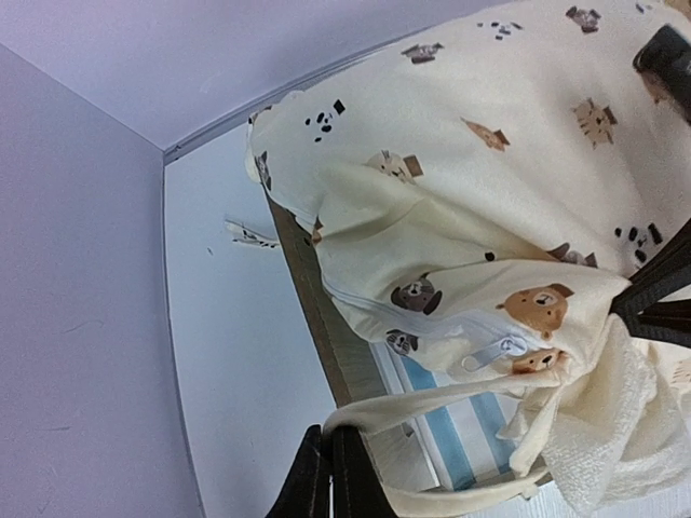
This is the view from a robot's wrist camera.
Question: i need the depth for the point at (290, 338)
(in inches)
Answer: 16.9 in.

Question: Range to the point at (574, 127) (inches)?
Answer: 7.0 in.

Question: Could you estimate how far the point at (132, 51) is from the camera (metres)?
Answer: 0.423 m.

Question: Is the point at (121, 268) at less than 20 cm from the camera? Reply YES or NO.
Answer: NO.

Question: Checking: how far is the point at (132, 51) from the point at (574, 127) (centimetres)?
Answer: 54.9 cm.

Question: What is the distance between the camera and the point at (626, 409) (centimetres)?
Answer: 12.9 cm.

